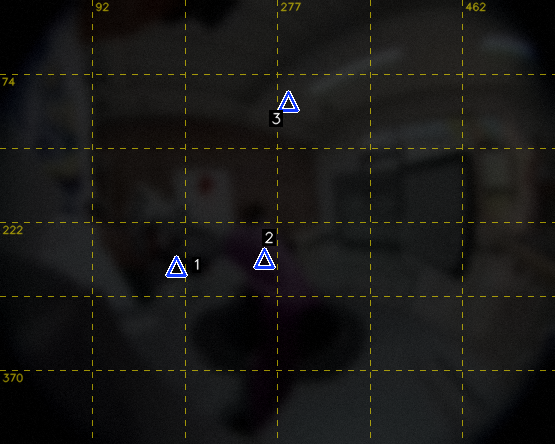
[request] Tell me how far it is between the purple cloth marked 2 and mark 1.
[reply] 0.2 meters
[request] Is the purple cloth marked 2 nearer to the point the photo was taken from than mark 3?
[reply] Yes
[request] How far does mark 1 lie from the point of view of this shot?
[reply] 0.2 meters
